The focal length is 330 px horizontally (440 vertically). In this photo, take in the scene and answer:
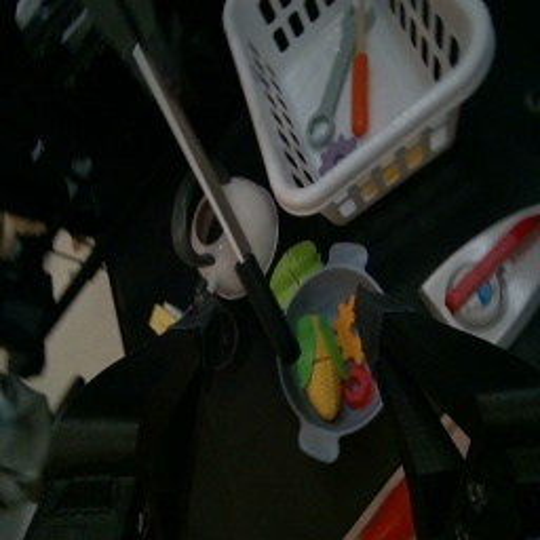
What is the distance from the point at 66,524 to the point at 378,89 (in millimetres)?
435

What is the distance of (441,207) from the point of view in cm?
33.7

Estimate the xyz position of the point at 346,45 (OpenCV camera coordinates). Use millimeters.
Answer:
(97, -217, 426)

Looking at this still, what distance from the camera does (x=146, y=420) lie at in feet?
0.246

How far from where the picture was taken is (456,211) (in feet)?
1.080

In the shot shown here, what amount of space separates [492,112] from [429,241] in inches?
4.64

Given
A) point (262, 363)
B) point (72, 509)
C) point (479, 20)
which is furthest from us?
point (262, 363)

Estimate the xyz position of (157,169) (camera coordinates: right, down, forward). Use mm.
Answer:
(-196, -126, 565)

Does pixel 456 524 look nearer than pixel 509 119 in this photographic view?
Yes

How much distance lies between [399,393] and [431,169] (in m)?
0.289

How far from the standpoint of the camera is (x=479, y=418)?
7.0cm

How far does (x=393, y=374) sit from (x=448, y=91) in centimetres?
21.2

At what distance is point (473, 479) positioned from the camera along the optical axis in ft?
0.243

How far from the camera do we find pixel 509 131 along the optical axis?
1.060 ft

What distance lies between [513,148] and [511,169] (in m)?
0.017

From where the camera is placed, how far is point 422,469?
10.1cm

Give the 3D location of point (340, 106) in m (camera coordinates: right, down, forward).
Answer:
(0.088, -0.154, 0.420)

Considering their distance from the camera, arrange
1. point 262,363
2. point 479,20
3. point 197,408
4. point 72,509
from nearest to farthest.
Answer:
point 72,509 < point 197,408 < point 479,20 < point 262,363

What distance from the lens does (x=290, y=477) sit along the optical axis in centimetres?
35.0

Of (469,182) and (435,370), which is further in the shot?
(469,182)

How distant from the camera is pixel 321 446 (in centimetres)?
30.6

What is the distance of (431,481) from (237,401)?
1.058 ft

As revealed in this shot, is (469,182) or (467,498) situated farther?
(469,182)
